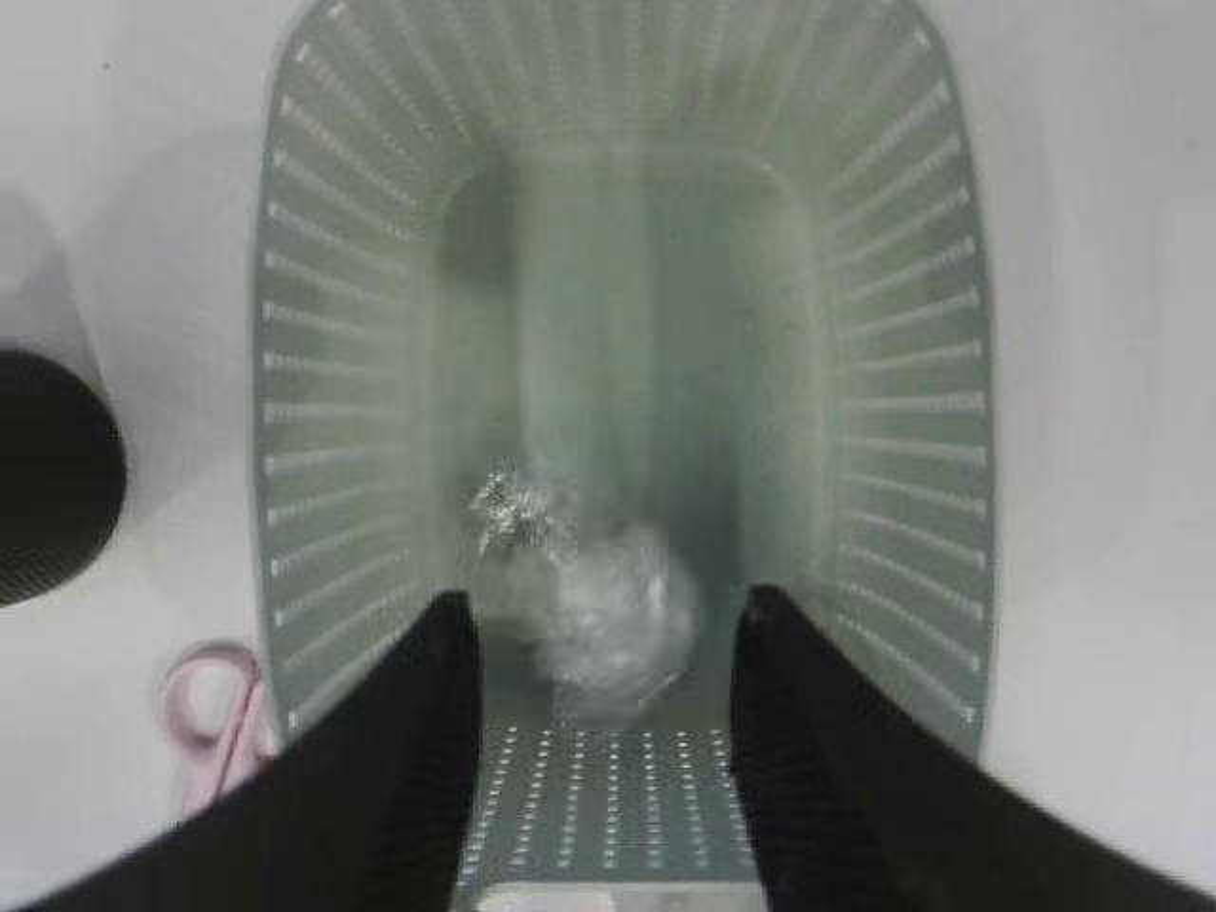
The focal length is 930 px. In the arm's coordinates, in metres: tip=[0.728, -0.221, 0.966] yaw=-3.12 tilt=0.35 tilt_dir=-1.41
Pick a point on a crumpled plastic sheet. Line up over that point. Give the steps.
Crumpled plastic sheet: at (593, 599)
Going straight down, the gripper lands at: (618, 459)
Error right in the picture ≈ -0.007 m
Error up in the picture ≈ -0.043 m
Picture right, in the arm's axes = (cos(yaw), sin(yaw)) = (cos(-3.12), sin(-3.12)) = (-1.000, -0.022)
Picture up, in the arm's axes = (-sin(yaw), cos(yaw)) = (0.022, -1.000)
Move = error right · picture right + error up · picture up = -0.007 · (-1.000, -0.022) + (-0.043) · (0.022, -1.000) = (0.006, 0.043) m
Target = tip + move = (0.728, -0.221) + (0.006, 0.043) = (0.734, -0.178) m
Distance to move = √(0.006² + 0.043²) = 0.043 m
Lined up to begin with (within 0.02 m)? 0.043 ≥ 0.02, so no
